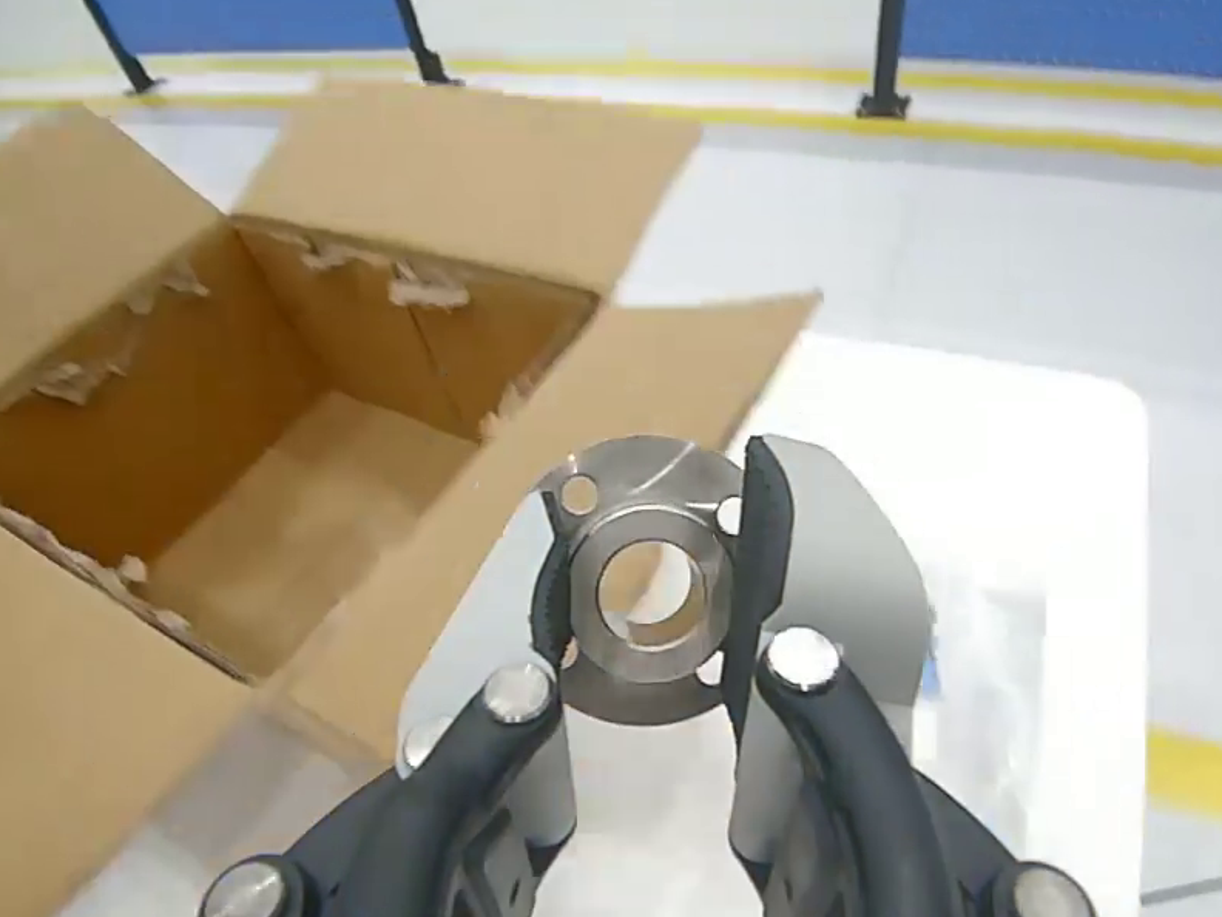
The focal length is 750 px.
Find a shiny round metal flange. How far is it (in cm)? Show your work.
Pixel: (642, 488)
Edges: (618, 723), (645, 435)
Size in the image = √((645 − 618)² + (723 − 435)²) = 289 px
True size ≈ 4.9 cm
Depth = focal length × true size / size in the image = 750 × 4.9 / 289 = 12.7 cm
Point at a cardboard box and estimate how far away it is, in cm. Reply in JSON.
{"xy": [210, 460], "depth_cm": 52.4}
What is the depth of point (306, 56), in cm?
260.4
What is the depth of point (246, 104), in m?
2.64
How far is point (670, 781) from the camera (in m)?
0.38
